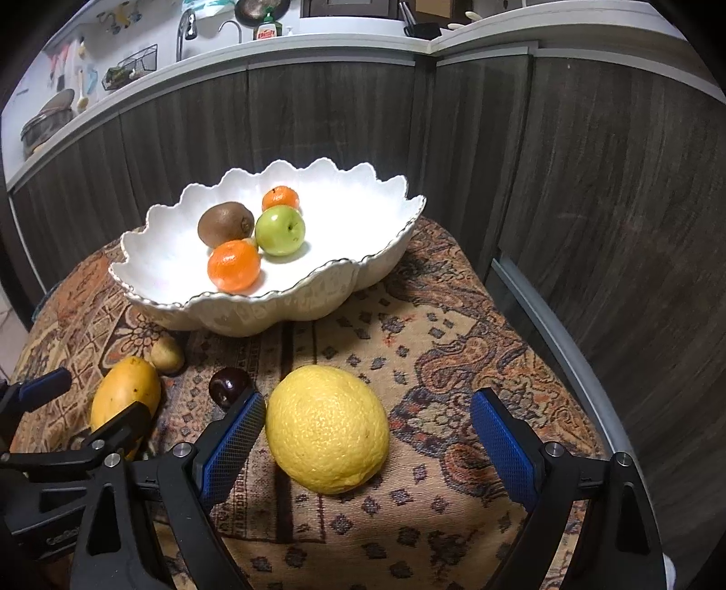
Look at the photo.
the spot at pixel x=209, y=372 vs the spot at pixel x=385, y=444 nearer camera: The spot at pixel x=385, y=444.
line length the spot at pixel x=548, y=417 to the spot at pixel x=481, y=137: 43.0 cm.
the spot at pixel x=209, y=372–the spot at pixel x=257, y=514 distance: 10.3 cm.
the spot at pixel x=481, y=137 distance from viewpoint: 37.0 cm.
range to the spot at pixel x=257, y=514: 10.5 cm.
